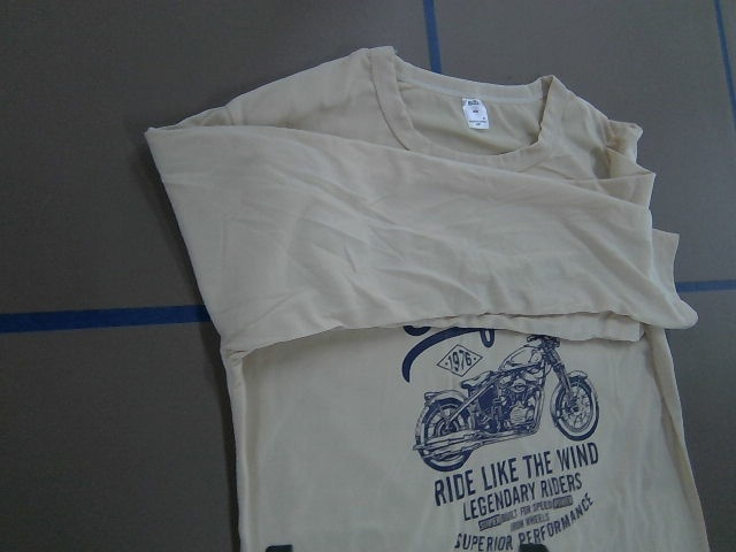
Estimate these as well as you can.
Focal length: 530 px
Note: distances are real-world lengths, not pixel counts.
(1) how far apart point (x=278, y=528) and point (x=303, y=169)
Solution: about 22.2 cm
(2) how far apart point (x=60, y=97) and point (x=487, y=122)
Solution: about 30.2 cm
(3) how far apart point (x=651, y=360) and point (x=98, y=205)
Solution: about 45.7 cm
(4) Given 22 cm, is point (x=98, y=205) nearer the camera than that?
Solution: nope
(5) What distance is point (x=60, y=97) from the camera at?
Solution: about 30.2 cm
